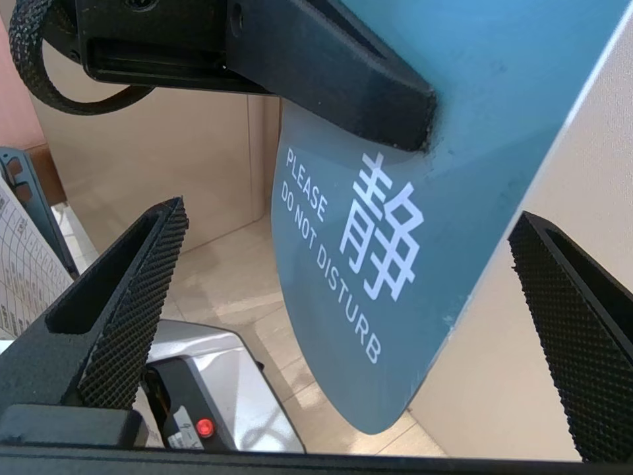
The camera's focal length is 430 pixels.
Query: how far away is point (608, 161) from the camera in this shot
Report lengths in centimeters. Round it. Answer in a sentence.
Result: Point (608, 161) sits 31 cm from the camera.
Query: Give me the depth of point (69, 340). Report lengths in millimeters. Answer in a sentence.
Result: Relative to the camera, point (69, 340) sits at a depth of 70 mm.
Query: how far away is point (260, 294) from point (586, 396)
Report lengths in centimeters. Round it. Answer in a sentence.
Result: The distance from point (586, 396) to point (260, 294) is 92 cm.
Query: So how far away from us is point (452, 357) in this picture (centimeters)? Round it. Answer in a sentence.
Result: The range from the camera to point (452, 357) is 63 cm.
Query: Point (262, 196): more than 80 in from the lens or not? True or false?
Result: False
